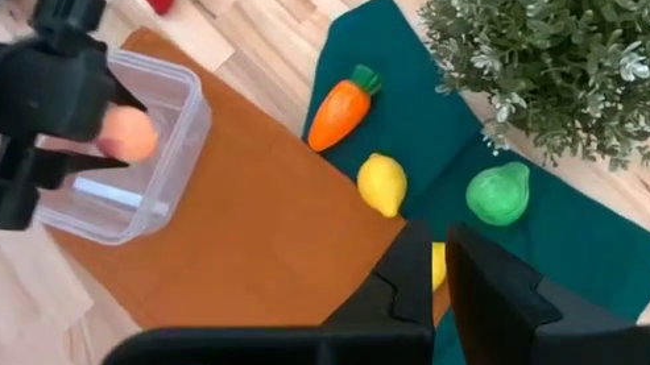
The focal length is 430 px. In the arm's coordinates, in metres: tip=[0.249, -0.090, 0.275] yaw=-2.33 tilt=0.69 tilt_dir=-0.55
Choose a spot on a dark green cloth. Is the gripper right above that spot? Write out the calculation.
Dark green cloth: pixel (583, 245)
Spot straight below the gripper: (452, 283)
Error right in the image ≈ 0.113 m
Error up in the image ≈ 0.031 m
Image right, in the arm's axes = (cos(yaw), sin(yaw)) = (cos(-2.33), sin(-2.33)) = (-0.688, -0.725)
Image up, in the arm's axes = (-sin(yaw), cos(yaw)) = (0.725, -0.688)
Move = error right × image right + error up × image up = 0.113 × (-0.688, -0.725) + 0.031 × (0.725, -0.688) = (-0.055, -0.103) m
Goal = tip + move = (0.249, -0.090) + (-0.055, -0.103) = (0.194, -0.193) m
Length of the move = √((-0.055)² + (-0.103)²) = 0.117 m
Lined up (within 0.02 m)? 0.117 ≥ 0.02, so no
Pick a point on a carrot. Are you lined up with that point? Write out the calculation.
Carrot: pixel (346, 104)
Spot straight below the gripper: (452, 283)
Error right in the image ≈ -0.089 m
Error up in the image ≈ 0.158 m
Image right, in the arm's axes = (cos(yaw), sin(yaw)) = (cos(-2.33), sin(-2.33)) = (-0.688, -0.725)
Image up, in the arm's axes = (-sin(yaw), cos(yaw)) = (0.725, -0.688)
Move = error right × image right + error up × image up = -0.089 × (-0.688, -0.725) + 0.158 × (0.725, -0.688) = (0.176, -0.044) m
Goal = tip + move = (0.249, -0.090) + (0.176, -0.044) = (0.425, -0.134) m
Length of the move = √(0.176² + (-0.044)²) = 0.181 m
Lined up (within 0.02 m)? 0.181 ≥ 0.02, so no
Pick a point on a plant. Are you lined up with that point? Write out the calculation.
Plant: pixel (583, 17)
Spot straight below the gripper: (452, 283)
Error right in the image ≈ 0.079 m
Error up in the image ≈ 0.129 m
Image right, in the arm's axes = (cos(yaw), sin(yaw)) = (cos(-2.33), sin(-2.33)) = (-0.688, -0.725)
Image up, in the arm's axes = (-sin(yaw), cos(yaw)) = (0.725, -0.688)
Move = error right × image right + error up × image up = 0.079 × (-0.688, -0.725) + 0.129 × (0.725, -0.688) = (0.039, -0.146) m
Goal = tip + move = (0.249, -0.090) + (0.039, -0.146) = (0.288, -0.236) m
Length of the move = √(0.039² + (-0.146)²) = 0.151 m
Lined up (within 0.02 m)? 0.151 ≥ 0.02, so no
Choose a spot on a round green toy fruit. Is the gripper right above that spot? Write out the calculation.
Round green toy fruit: pixel (499, 187)
Spot straight below the gripper: (452, 283)
Error right in the image ≈ 0.042 m
Error up in the image ≈ 0.075 m
Image right, in the arm's axes = (cos(yaw), sin(yaw)) = (cos(-2.33), sin(-2.33)) = (-0.688, -0.725)
Image up, in the arm's axes = (-sin(yaw), cos(yaw)) = (0.725, -0.688)
Move = error right × image right + error up × image up = 0.042 × (-0.688, -0.725) + 0.075 × (0.725, -0.688) = (0.025, -0.082) m
Goal = tip + move = (0.249, -0.090) + (0.025, -0.082) = (0.274, -0.172) m
Length of the move = √(0.025² + (-0.082)²) = 0.086 m
Lined up (within 0.02 m)? 0.086 ≥ 0.02, so no
